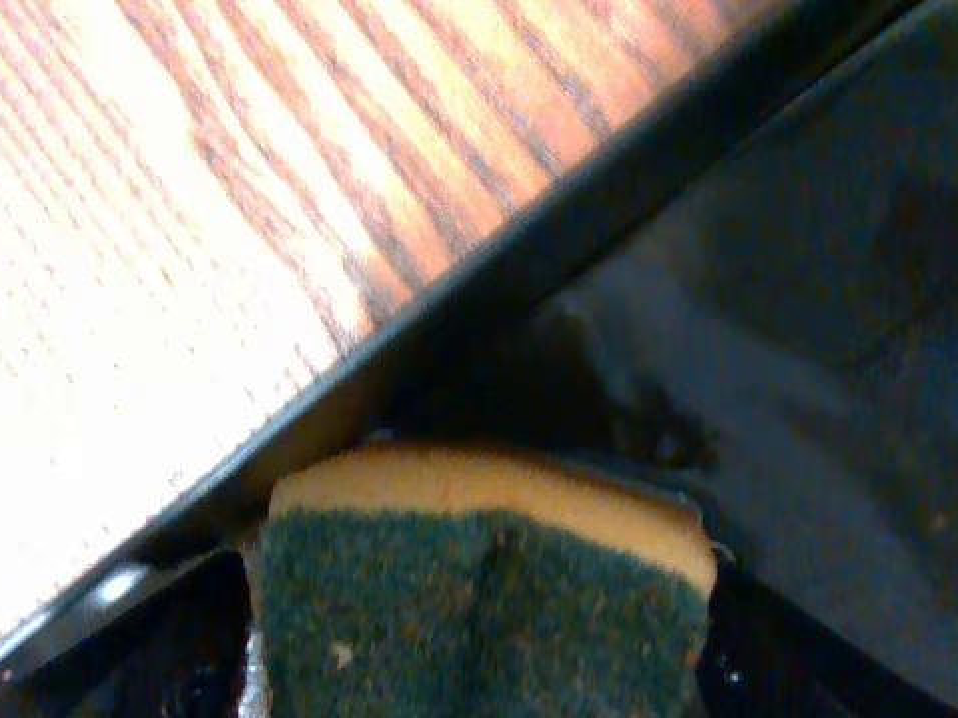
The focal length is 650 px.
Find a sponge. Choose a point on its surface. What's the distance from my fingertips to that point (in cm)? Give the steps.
Where the fingertips would meet: at (464, 589), depth ≈ 9.5 cm
Sponge: at (485, 587), depth ≈ 7.3 cm
Forward = object depth - fingertip depth = 7.3 - 9.5 = -2.2 cm
Right of the fingertips ≈ 0.3 cm
Down from the fingertips ≈ -0.8 cm
Straight-line distance = √(forward² + right² + down²) = √((-2.2)² + 0.3² + (-0.8)²) = 2.4 cm
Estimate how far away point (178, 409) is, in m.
0.105
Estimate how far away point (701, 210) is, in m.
0.096
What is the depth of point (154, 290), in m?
0.104
